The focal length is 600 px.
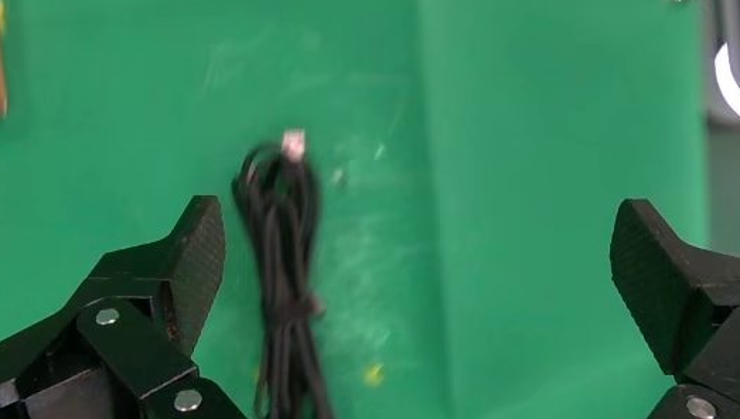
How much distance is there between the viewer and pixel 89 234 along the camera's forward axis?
33.6cm

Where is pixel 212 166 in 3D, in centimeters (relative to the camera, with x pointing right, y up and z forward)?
(-8.5, 2.4, 32.7)

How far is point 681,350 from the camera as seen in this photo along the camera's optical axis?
126 mm

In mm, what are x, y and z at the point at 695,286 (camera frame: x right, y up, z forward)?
(62, -14, 117)

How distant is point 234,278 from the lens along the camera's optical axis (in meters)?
0.333

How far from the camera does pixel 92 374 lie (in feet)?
0.338

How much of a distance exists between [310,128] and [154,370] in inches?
9.43

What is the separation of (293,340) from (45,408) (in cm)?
22.3

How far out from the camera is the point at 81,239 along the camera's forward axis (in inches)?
13.27

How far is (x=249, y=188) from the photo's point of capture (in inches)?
12.44

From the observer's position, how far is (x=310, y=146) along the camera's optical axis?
0.324 meters

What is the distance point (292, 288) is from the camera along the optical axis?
31.8 cm

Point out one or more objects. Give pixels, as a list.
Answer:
- data cable (289, 300)
